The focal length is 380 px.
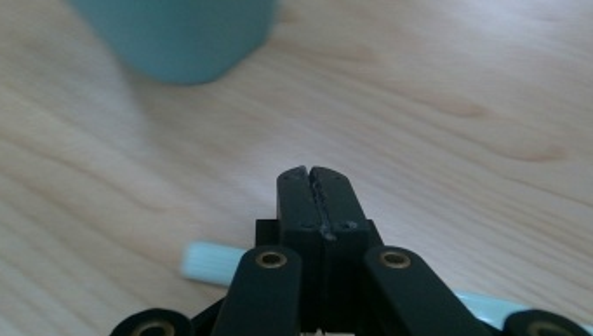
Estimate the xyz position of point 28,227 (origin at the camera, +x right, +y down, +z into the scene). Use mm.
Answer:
(-92, 20, 124)

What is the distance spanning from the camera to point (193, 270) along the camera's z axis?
0.410 ft

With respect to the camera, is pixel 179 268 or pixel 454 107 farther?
pixel 454 107

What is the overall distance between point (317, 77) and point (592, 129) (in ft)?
0.357

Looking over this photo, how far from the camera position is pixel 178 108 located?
5.56 inches

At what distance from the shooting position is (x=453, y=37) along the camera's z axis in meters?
0.159

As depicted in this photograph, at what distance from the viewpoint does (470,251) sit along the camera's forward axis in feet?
0.439

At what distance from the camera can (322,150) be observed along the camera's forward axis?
14.1 cm

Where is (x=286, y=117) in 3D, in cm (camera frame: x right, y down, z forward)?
(-0.4, -1.9, 14.3)

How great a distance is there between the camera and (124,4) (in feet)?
0.319

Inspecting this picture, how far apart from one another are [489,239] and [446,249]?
0.017 meters

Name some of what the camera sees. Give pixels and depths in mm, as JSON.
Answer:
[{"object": "pale straw", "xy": [211, 262], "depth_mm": 126}]

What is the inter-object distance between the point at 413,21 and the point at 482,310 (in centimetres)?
11.4

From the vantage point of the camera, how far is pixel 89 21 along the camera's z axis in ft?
0.371

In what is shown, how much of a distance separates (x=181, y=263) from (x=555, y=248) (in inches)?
5.17

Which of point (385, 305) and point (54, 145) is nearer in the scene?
point (385, 305)

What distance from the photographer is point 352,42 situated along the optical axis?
15.5 centimetres

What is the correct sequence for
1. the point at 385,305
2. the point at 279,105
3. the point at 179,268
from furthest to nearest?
the point at 279,105 > the point at 179,268 > the point at 385,305
